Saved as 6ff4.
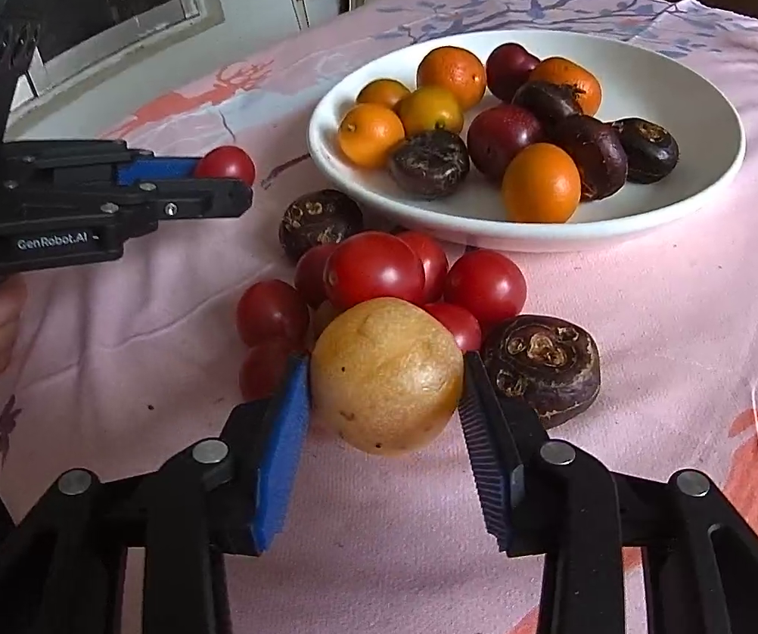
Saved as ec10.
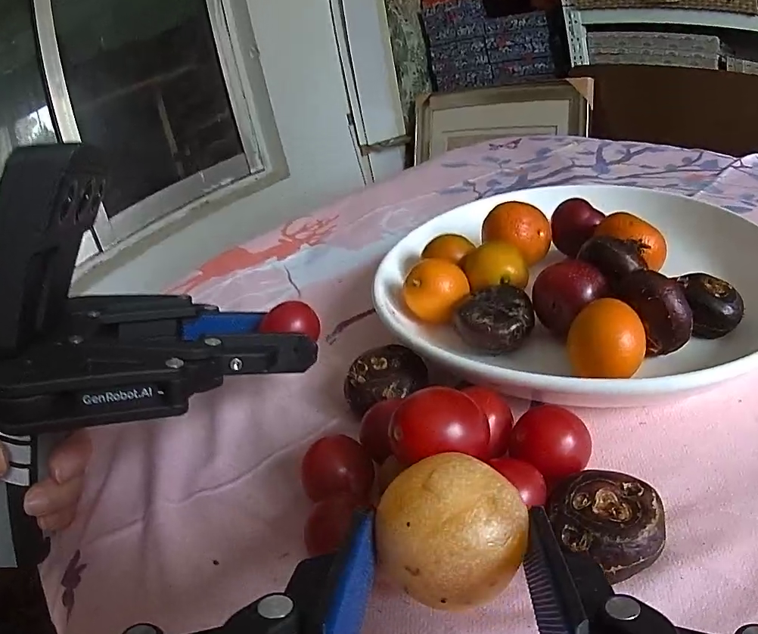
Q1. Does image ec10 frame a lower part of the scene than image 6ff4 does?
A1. No

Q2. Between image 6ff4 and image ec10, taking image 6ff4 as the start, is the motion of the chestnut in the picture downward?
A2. Yes

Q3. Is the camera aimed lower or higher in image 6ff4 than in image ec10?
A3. Lower

